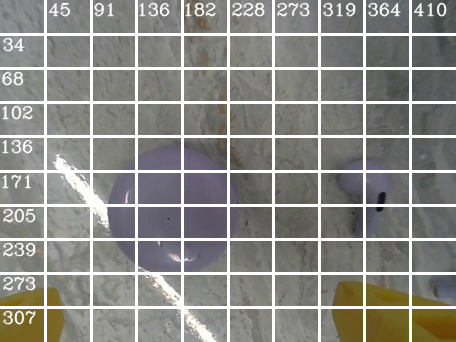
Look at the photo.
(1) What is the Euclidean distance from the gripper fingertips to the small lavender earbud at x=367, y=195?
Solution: My estimate: 7.5 cm.
